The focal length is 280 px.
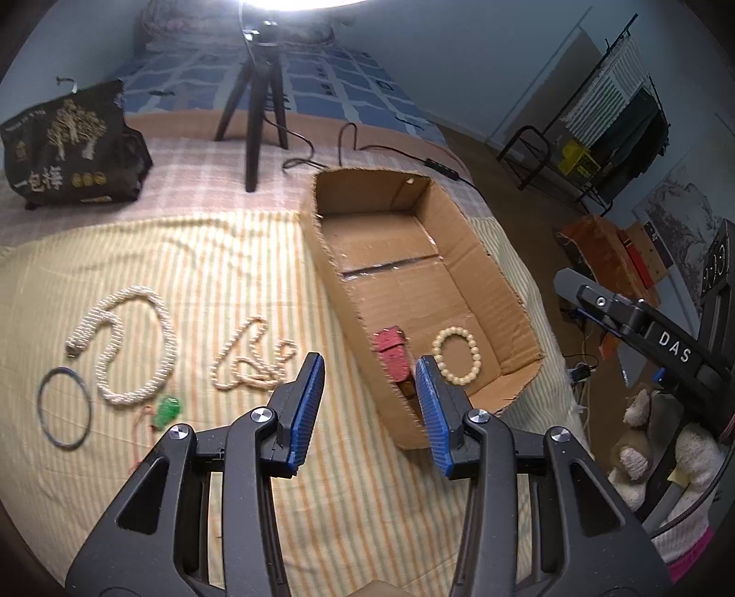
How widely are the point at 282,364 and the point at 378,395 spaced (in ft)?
0.26

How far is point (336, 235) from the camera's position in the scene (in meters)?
0.29

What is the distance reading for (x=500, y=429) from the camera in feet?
0.23

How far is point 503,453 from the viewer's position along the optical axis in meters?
0.06

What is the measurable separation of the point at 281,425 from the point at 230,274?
0.20 metres

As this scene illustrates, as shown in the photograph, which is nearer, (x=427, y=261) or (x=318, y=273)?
(x=318, y=273)

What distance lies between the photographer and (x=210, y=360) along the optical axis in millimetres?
192

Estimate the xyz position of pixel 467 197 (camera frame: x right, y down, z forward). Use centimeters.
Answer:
(17.9, -16.7, 47.1)

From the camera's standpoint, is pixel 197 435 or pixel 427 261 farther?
pixel 427 261

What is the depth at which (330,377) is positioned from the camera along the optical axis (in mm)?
223

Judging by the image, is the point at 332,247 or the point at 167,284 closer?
the point at 167,284

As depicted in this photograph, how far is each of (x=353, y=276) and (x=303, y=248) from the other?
57 millimetres

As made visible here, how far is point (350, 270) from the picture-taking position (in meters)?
0.28

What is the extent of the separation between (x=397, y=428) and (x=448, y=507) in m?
0.10

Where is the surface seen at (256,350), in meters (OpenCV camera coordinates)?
(-0.089, 0.048, 0.211)

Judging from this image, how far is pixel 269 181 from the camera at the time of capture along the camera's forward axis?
12.49 inches

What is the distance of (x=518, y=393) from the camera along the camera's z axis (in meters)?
0.20

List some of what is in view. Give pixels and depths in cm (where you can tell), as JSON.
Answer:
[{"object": "green pendant", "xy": [169, 411], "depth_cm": 15.7}, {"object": "metal bangle", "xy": [64, 408]}, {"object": "black bag", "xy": [69, 147]}, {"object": "thin pearl necklace", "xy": [250, 358]}, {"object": "tripod", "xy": [257, 115], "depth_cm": 25.4}, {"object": "cream bead bracelet", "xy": [456, 356]}]
